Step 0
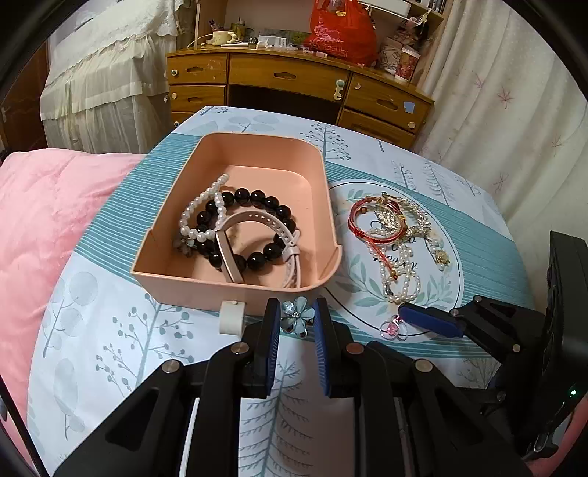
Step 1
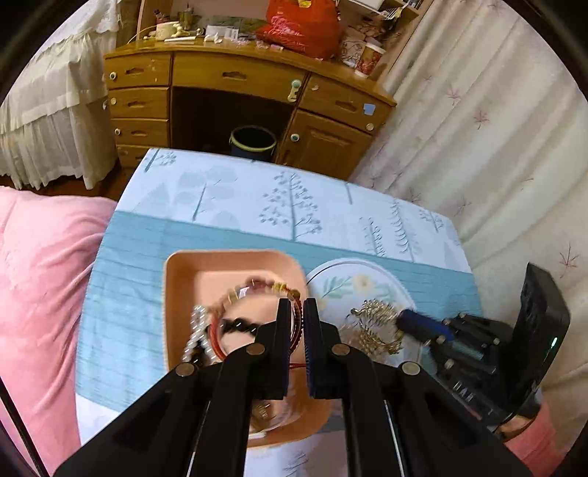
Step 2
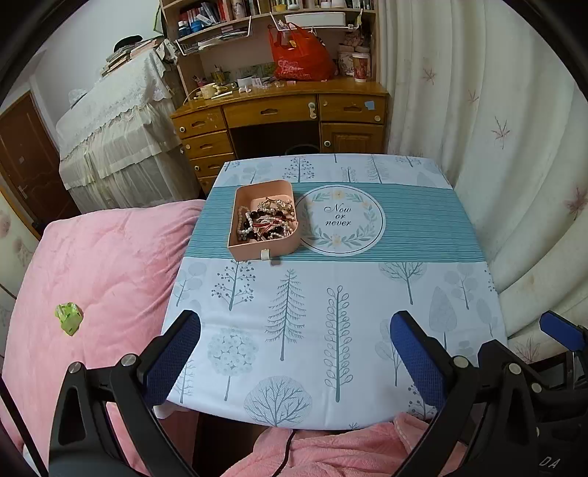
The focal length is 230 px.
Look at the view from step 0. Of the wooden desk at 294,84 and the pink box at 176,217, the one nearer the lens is the pink box.
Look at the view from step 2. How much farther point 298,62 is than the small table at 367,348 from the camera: fifty-five centimetres.
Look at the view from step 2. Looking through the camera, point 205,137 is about one hundred thirteen centimetres away.
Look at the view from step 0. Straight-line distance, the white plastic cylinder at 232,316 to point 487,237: thirty-nine centimetres.
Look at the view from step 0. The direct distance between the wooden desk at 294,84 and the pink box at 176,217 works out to eighty-four centimetres.
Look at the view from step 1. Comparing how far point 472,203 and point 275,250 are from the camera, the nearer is point 275,250.
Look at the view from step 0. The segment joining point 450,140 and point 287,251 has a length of seventy-three centimetres.
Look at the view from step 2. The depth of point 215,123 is one hundred six centimetres.
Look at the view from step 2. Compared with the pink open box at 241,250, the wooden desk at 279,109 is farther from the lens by fifty-seven centimetres.
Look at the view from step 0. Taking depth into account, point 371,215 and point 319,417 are twenty-one centimetres apart.
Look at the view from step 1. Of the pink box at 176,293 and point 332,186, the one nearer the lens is the pink box at 176,293.
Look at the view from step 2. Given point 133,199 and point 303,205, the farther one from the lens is point 133,199.
